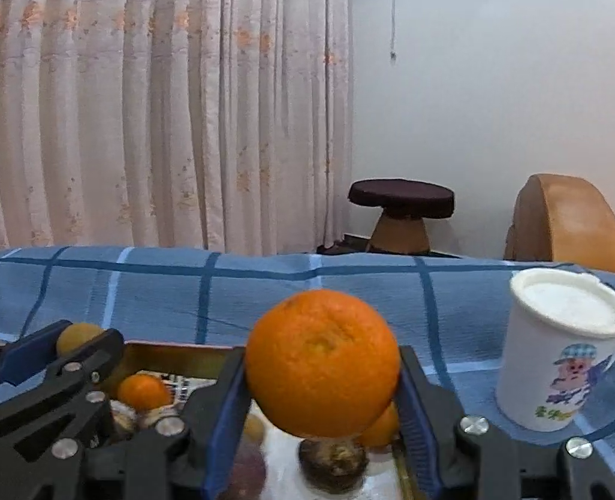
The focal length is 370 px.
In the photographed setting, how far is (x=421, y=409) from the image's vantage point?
0.08 m

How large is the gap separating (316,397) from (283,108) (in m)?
2.02

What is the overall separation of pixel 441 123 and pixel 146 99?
182.7 cm

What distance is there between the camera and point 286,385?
90 mm

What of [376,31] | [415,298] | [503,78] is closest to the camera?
[415,298]

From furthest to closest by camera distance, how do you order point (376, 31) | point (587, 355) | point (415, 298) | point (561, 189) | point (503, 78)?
point (376, 31) → point (503, 78) → point (561, 189) → point (415, 298) → point (587, 355)

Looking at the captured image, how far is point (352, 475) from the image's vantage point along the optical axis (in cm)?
17.2

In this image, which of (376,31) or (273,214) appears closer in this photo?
(273,214)

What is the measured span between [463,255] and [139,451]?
2601 mm

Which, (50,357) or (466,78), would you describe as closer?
(50,357)

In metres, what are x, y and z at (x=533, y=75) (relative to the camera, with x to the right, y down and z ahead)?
(1.392, -1.102, 1.780)

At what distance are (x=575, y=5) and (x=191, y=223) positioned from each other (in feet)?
8.40

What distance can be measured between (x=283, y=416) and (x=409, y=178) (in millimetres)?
2535

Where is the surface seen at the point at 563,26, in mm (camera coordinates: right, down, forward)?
(1562, -1416, 1542)

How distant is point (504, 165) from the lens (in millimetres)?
2085

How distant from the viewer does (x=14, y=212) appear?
85.6 cm

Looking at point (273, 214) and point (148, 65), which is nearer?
point (148, 65)

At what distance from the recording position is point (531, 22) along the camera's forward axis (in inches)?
64.96

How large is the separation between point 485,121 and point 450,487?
2454mm

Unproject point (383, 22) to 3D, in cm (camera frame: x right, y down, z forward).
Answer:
(51.2, -158.8, 216.3)

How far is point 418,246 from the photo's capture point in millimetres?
2079

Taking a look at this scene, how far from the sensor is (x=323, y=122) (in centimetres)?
220.9

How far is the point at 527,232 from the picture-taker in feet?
4.33
